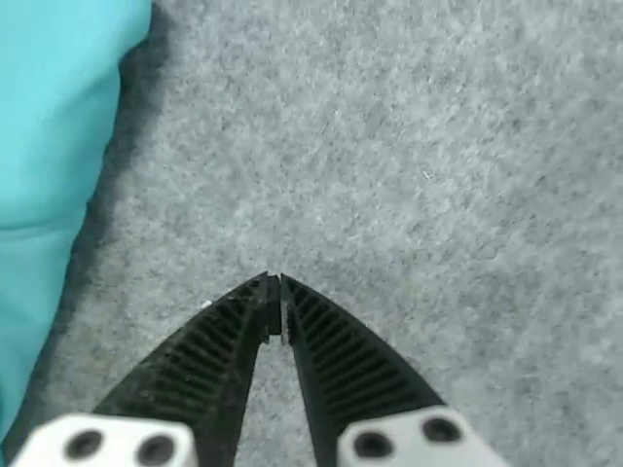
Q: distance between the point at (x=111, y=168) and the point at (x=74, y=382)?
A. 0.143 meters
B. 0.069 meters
B. 0.069 meters

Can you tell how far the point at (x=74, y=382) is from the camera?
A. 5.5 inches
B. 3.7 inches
A. 5.5 inches

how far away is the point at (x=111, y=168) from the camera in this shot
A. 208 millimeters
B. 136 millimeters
B. 136 millimeters

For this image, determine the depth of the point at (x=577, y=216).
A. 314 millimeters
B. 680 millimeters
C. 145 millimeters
C. 145 millimeters

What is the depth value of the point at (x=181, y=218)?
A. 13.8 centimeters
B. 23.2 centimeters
A. 13.8 centimeters

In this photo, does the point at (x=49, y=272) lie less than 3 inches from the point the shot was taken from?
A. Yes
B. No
B. No

